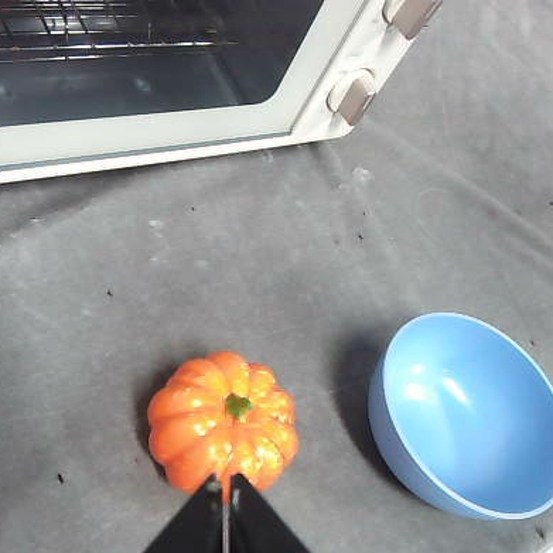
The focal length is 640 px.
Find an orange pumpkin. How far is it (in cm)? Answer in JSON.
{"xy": [221, 417], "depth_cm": 34.4}
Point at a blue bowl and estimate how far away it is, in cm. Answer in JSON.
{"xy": [468, 427], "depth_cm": 45.4}
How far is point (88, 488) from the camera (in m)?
0.347
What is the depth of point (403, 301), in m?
0.503
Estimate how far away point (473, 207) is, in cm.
59.0
